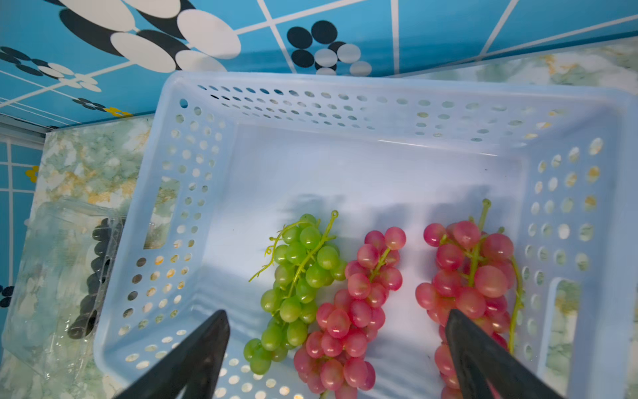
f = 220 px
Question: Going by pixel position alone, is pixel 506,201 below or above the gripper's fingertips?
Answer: above

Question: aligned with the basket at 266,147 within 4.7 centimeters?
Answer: no

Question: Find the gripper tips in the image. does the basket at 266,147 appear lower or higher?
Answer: higher

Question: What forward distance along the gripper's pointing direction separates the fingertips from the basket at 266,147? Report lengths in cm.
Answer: 19.2 centimeters

